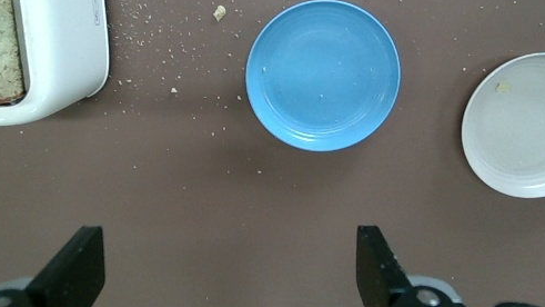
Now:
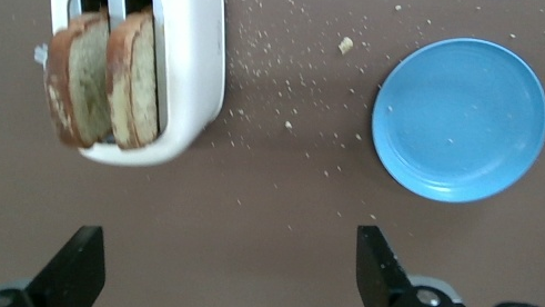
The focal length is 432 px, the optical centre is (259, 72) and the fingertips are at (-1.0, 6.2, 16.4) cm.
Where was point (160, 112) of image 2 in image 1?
[24, 74]
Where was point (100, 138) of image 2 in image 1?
out of view
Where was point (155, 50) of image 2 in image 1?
[14, 16]
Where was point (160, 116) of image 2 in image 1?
[24, 78]
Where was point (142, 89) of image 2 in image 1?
out of view
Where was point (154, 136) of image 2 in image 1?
[18, 95]
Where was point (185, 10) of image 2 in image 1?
out of view
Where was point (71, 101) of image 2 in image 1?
out of view
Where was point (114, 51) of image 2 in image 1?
out of view
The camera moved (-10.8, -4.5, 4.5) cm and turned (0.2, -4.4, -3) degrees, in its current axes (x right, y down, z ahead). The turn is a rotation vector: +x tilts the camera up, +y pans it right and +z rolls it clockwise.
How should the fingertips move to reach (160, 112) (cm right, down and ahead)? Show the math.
Match in image 1: (24, 74)
Lens distortion: small
With the camera's turn undone = (24, 74) rotated by (-0.2, 4.4, 3) degrees = (66, 64)
Parallax in x = 66 − 160 = -94 px
Pixels from centre = 66 − 259 = -193 px
Depth = (focal length × move right − pixels from centre × move ahead) ÷ parallax = (432 × (-10.8) − (-193) × 4.5) ÷ (-94) = (-4665.6 − (-868.5)) ÷ (-94) = -3797.1 ÷ (-94) = 40.4 cm
Right of the camera = (x − centre x) × depth ÷ focal length = (160 − 259) × 40.4 ÷ 432 = -9.3 cm
Down from the camera = (y − centre y) × depth ÷ focal length = (112 − 72) × 40.4 ÷ 432 = 3.7 cm
Offset = (right, down, depth) − fingertips = (-9.3, 3.7, 40.4) − (-1.0, 6.2, 16.4) = (-8.3, -2.5, 24.0) cm
Would the fingertips close on that exact spot? no
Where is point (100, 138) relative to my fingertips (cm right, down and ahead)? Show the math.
Match in image 1: out of view, so can't triangulate
Depth ≈ 37.3 cm
Right of the camera = (x − centre x) × depth ÷ focal length = (100 − 259) × 37.3 ÷ 432 = -13.7 cm
Down from the camera = (y − centre y) × depth ÷ focal length = (138 − 72) × 37.3 ÷ 432 = 5.7 cm
Offset = (right, down, depth) − fingertips = (-13.7, 5.7, 37.3) − (-1.0, 6.2, 16.4) = (-12.7, -0.5, 20.9) cm
Would the fingertips close on that exact spot? no
